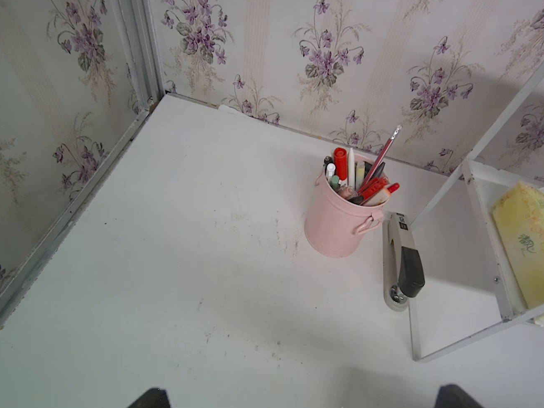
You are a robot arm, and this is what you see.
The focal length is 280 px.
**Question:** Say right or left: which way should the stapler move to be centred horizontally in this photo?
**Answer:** Left

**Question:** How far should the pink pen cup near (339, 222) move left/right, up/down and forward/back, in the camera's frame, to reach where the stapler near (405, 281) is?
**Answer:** Right by 9 cm / down by 7 cm / forward by 0 cm

